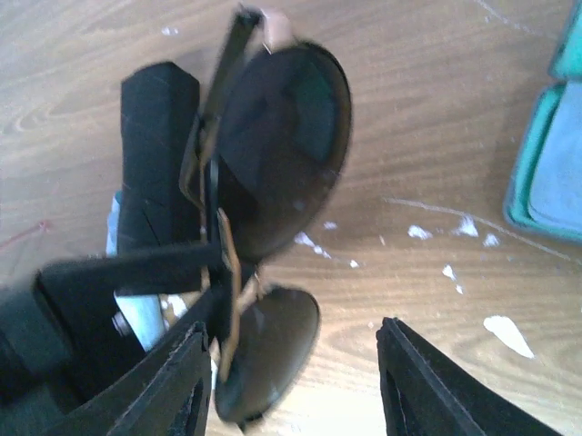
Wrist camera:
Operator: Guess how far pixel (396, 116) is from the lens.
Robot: 20.0 centimetres.
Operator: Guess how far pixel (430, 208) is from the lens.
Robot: 18.6 centimetres.
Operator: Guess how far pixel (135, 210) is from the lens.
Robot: 23.9 centimetres.
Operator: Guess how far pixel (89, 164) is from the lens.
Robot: 32.7 centimetres.
